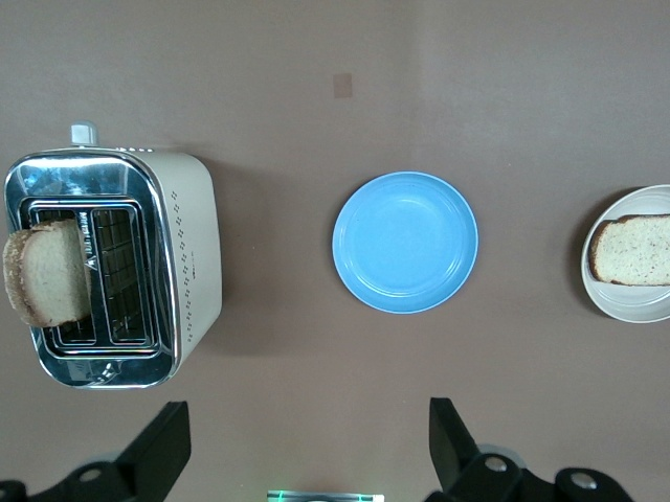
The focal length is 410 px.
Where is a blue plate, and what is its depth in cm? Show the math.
Pixel: (405, 240)
Edges: (333, 242), (477, 242)
Span in the image = 477 - 333 = 144 px
Real span ~ 19.8 cm
Distance = focal length * real span / span in the image = 410 * 19.8 / 144 = 56.4 cm
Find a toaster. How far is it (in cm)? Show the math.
Pixel: (140, 204)
Edges: (102, 148), (137, 387)
Span in the image = sqrt((137 - 102)**2 + (387 - 148)**2) = 242 px
Real span ~ 24.5 cm
Distance = focal length * real span / span in the image = 410 * 24.5 / 242 = 41.5 cm
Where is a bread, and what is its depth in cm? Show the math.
Pixel: (47, 279)
Edges: (38, 224), (54, 325)
Span in the image = sqrt((54 - 38)**2 + (325 - 224)**2) = 102 px
Real span ~ 9.7 cm
Distance = focal length * real span / span in the image = 410 * 9.7 / 102 = 39.0 cm
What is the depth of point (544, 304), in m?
0.598
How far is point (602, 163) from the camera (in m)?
0.551
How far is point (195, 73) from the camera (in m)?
0.523
